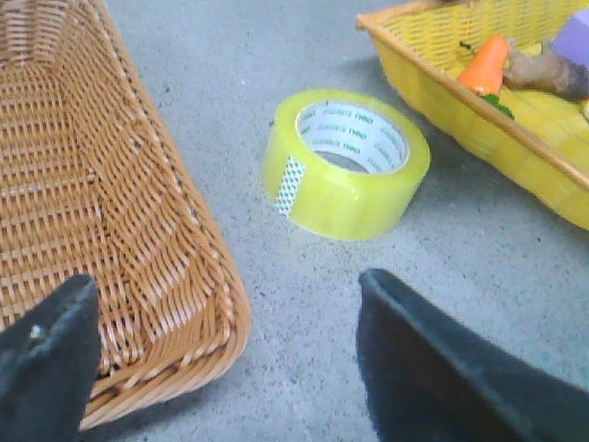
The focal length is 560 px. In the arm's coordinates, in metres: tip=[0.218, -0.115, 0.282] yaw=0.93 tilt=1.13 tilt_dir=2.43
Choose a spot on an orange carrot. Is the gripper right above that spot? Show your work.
Orange carrot: at (482, 76)
Spot straight below the gripper: below the image
Gap right in the image ≈ 0.249 m
Gap up in the image ≈ 0.347 m
Image right, in the arm's axes = (cos(yaw), sin(yaw)) = (cos(0.93), sin(0.93)) = (0.598, 0.802)
Image up, in the arm's axes = (-sin(yaw), cos(yaw)) = (-0.802, 0.598)
Move = gap right * image right + gap up * image up = 0.249 * (0.598, 0.802) + 0.347 * (-0.802, 0.598) = (-0.129, 0.407) m
Goal = tip + move = (0.218, -0.115) + (-0.129, 0.407) = (0.089, 0.292) m
Length of the move = sqrt((-0.129)^2 + 0.407^2) = 0.427 m
Lined up (within 0.02 m)? 0.427 >= 0.02, so no
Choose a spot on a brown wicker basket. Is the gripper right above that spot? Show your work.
Brown wicker basket: at (25, 167)
Spot straight below the gripper: below the image
Gap right in the image ≈ -0.099 m
Gap up in the image ≈ 0.195 m
Image right, in the arm's axes = (cos(yaw), sin(yaw)) = (cos(0.93), sin(0.93)) = (0.598, 0.802)
Image up, in the arm's axes = (-sin(yaw), cos(yaw)) = (-0.802, 0.598)
Move = gap right * image right + gap up * image up = -0.099 * (0.598, 0.802) + 0.195 * (-0.802, 0.598) = (-0.216, 0.037) m
Goal = tip + move = (0.218, -0.115) + (-0.216, 0.037) = (0.002, -0.078) m
Length of the move = sqrt((-0.216)^2 + 0.037^2) = 0.219 m
Lined up (within 0.02 m)? 0.219 >= 0.02, so no
